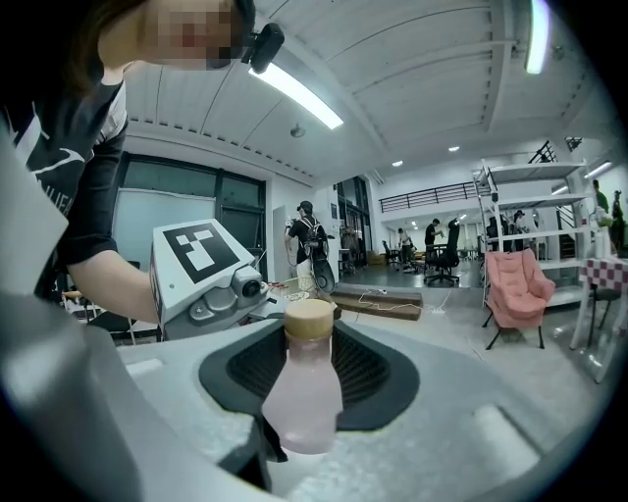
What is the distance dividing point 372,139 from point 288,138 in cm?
144.5

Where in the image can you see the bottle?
(302, 398)

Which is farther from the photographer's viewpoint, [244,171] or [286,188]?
[286,188]

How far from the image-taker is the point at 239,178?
2646 mm

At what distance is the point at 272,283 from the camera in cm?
257.3

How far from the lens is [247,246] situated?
9.108 ft

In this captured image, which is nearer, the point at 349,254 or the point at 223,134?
the point at 223,134

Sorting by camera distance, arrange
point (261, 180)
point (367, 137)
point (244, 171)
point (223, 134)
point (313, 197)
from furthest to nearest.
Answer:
point (313, 197) → point (261, 180) → point (244, 171) → point (367, 137) → point (223, 134)

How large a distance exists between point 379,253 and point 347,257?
65.19 inches

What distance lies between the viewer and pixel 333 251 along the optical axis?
3330 millimetres

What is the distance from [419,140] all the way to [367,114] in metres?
1.239

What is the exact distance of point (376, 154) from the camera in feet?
8.333

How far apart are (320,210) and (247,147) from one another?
2.245 meters

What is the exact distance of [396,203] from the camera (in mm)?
4962

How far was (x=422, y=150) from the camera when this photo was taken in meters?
2.054

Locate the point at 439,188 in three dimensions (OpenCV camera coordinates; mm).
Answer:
(4389, -2012, 3994)

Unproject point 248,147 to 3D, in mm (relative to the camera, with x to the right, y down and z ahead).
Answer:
(-1122, -1775, 2239)

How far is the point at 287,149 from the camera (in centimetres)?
243.9
